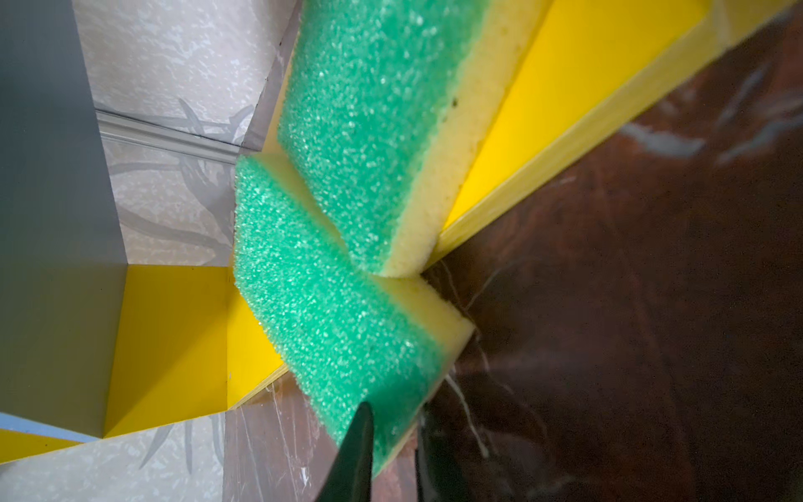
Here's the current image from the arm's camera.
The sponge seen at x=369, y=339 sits 3 centimeters from the gripper's fingertips.
